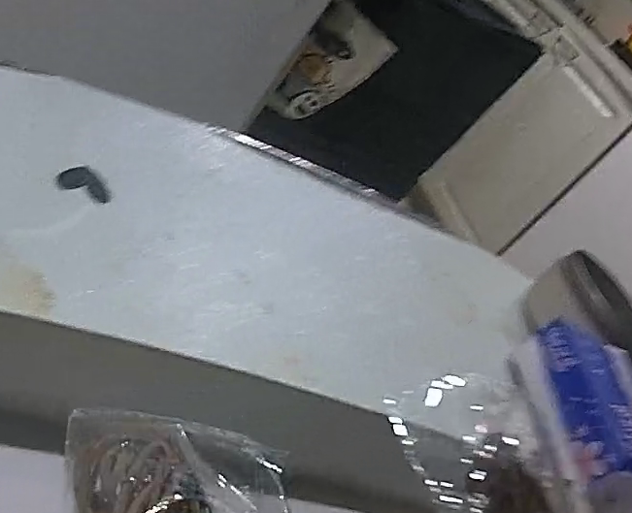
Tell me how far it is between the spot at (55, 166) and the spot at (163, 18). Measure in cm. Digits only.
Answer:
75.4
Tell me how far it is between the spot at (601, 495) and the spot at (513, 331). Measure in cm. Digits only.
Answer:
15.6
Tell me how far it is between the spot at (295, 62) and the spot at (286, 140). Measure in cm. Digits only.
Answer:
15.6
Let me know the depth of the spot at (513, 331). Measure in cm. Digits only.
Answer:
53.3
